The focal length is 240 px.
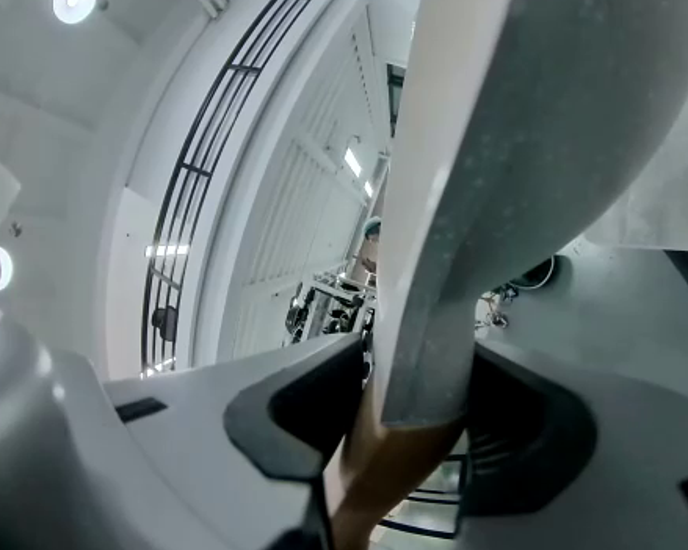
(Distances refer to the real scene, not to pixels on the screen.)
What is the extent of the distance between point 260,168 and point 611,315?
269.6cm

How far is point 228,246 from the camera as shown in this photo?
7.483 feet

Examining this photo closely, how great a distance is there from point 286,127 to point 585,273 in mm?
2575

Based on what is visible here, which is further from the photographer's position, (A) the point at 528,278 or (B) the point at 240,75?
(B) the point at 240,75

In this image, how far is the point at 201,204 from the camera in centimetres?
247.9

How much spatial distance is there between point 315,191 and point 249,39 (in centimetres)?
237.9

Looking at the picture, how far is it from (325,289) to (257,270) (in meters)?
1.439

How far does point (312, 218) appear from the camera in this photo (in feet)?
13.392

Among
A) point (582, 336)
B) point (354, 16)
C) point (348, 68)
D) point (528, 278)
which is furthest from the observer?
point (348, 68)

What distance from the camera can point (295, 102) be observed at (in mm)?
1876

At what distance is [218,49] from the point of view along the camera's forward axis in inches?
85.98

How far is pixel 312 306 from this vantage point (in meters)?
2.358

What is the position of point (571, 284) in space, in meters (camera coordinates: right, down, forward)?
(1.254, 0.118, 0.965)

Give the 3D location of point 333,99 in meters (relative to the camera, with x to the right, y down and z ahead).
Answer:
(-0.285, -2.534, 2.939)

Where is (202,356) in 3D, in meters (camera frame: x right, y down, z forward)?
(-1.602, 0.944, 2.636)

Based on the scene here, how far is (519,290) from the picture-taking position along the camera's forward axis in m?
1.506

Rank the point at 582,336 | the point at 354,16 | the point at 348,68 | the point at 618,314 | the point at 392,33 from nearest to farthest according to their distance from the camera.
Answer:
the point at 618,314 < the point at 582,336 < the point at 354,16 < the point at 392,33 < the point at 348,68

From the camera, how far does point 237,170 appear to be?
212.0 centimetres

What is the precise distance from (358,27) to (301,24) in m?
1.104

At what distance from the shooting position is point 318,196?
12.963ft

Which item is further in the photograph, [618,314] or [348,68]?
[348,68]

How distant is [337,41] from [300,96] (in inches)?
31.51

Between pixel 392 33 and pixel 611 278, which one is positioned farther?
pixel 392 33
